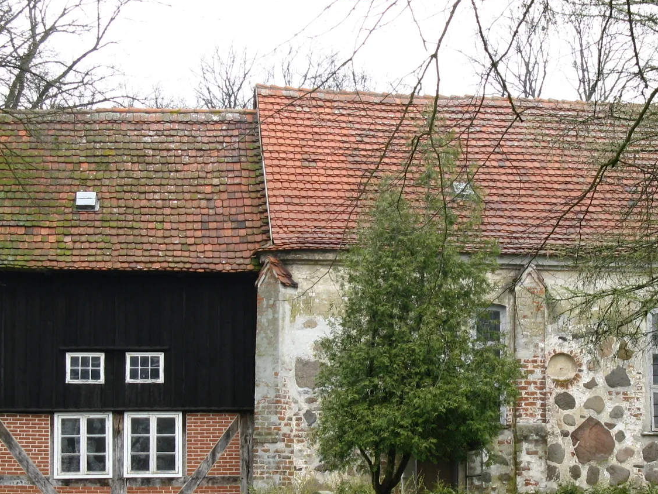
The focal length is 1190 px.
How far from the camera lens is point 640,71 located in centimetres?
717

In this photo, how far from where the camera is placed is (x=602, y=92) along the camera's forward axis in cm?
995

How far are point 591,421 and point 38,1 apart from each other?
16.5m

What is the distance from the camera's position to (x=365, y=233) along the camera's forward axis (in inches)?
675

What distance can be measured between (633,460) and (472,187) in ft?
45.2

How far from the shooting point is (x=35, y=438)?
22105 mm

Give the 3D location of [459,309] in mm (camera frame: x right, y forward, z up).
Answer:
(1815, 16517, -873)

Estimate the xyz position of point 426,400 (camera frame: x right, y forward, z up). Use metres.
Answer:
(1.29, 15.75, -2.03)

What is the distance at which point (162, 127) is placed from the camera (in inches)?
993

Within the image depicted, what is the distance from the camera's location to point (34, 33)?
816 centimetres

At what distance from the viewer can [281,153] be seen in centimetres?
2376

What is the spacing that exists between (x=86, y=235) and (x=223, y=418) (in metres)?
4.27

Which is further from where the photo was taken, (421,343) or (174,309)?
(174,309)

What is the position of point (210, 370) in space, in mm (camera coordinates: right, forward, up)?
(-2192, 22181, -2293)

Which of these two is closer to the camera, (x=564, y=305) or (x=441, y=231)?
(x=441, y=231)

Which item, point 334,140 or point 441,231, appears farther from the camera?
point 334,140

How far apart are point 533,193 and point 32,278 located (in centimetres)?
970

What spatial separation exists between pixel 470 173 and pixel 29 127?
9.51ft

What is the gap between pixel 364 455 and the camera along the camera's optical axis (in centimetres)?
1661

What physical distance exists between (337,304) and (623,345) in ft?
16.9

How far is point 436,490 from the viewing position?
1779cm
